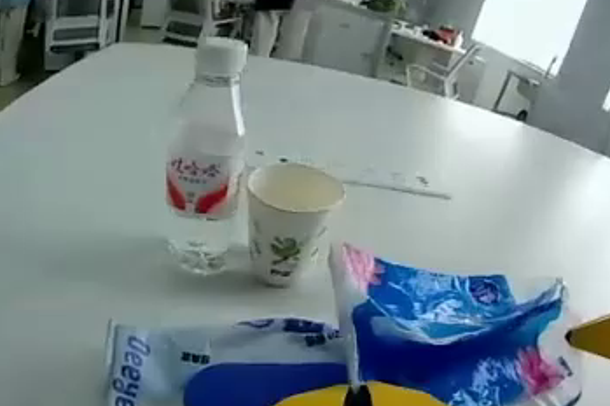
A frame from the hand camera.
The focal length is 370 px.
If a person has spotted the blue plastic packet at (469, 340), is looking leftward in the picture the right advice for finding the white paper cup?
[A] no
[B] yes

B

Moving rightward in the image from the white paper cup, is the gripper heading toward or away from the blue plastic packet at (469, 340)?
[A] toward
[B] away from

A

Suppose the wrist-camera picture is spun 180 degrees. Of the white paper cup or the blue plastic packet at (469, 340), which ends up closer to the image's bottom?
[A] the blue plastic packet
[B] the white paper cup

B

